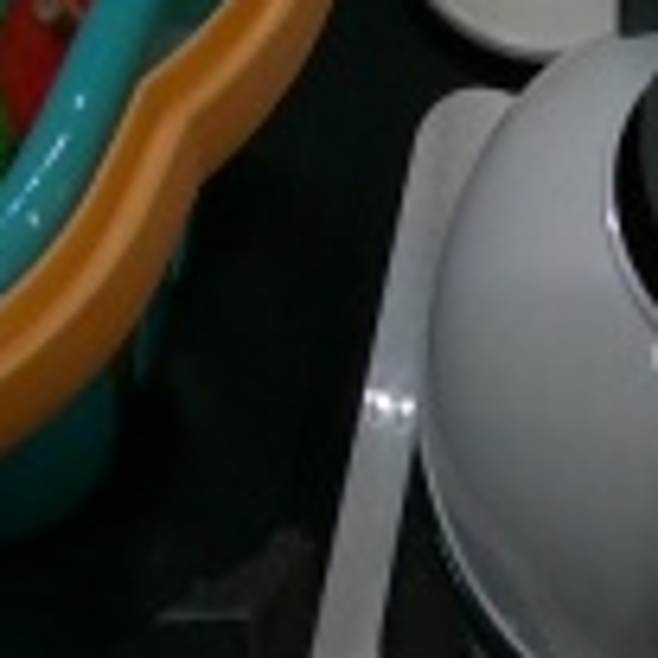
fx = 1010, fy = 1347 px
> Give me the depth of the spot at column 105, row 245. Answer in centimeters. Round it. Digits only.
15
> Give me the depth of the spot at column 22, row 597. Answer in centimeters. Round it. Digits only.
27
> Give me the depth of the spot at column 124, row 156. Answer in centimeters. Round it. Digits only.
16
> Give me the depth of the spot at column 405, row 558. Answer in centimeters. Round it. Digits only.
22
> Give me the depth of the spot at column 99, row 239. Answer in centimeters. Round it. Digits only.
15
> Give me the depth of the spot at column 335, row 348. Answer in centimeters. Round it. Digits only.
29
